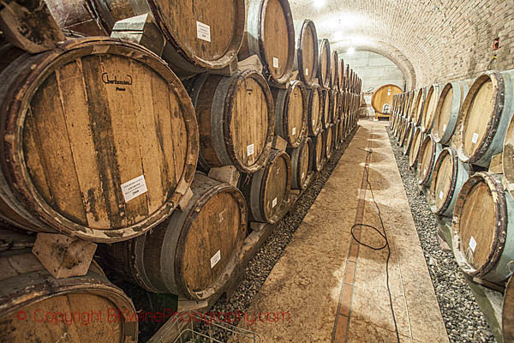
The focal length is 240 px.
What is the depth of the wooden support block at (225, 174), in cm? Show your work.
Edge pixels: (209, 170), (239, 181)
Physical span ≈ 26.3 cm
Span in pixels = √((239 − 209)² + (181 − 170)²) = 32 px
Distance from the camera = focal length × physical span ÷ span in pixels = 240 × 26.3 ÷ 32 = 197.2 cm
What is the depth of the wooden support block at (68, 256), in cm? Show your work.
Edge pixels: (31, 251), (95, 251)
Physical span ≈ 25.4 cm
Span in pixels = 95 − 31 = 64 px
Distance from the camera = focal length × physical span ÷ span in pixels = 240 × 25.4 ÷ 64 = 95.2 cm
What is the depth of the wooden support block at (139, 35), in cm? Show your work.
Edge pixels: (114, 24), (165, 44)
Physical span ≈ 25.5 cm
Span in pixels = √((165 − 114)² + (44 − 24)²) = 55 px
Distance from the camera = focal length × physical span ÷ span in pixels = 240 × 25.5 ÷ 55 = 111.3 cm
